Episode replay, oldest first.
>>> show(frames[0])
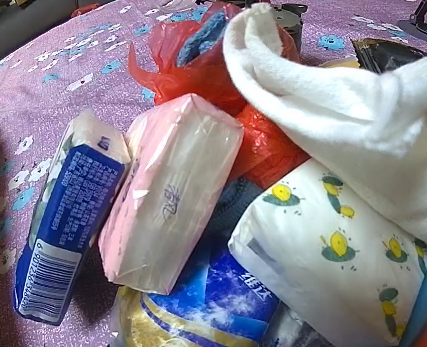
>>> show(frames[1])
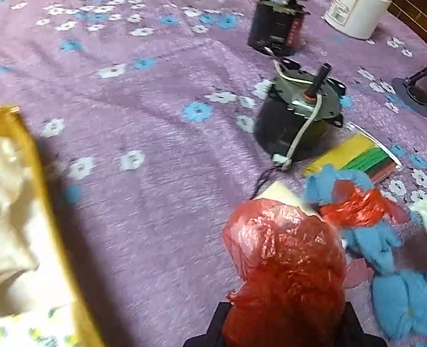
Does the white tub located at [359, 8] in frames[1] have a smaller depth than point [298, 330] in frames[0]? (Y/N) N
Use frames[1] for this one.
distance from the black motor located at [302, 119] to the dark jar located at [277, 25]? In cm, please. 15.8 cm
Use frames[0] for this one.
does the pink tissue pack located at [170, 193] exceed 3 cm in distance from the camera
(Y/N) Y
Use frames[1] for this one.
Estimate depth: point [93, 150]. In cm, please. 22.9 cm
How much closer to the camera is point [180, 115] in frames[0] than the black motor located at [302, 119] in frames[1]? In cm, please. 12.5 cm
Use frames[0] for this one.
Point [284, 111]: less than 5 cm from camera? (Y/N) N
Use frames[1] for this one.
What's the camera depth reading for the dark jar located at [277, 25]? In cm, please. 30.7 cm
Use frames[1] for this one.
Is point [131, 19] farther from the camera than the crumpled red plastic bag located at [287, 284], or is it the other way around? point [131, 19]
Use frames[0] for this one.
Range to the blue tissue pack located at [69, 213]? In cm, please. 9.3 cm
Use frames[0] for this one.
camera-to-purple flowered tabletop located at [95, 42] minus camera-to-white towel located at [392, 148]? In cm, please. 32.1 cm
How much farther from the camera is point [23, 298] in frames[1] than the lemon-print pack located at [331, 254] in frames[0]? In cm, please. 8.6 cm
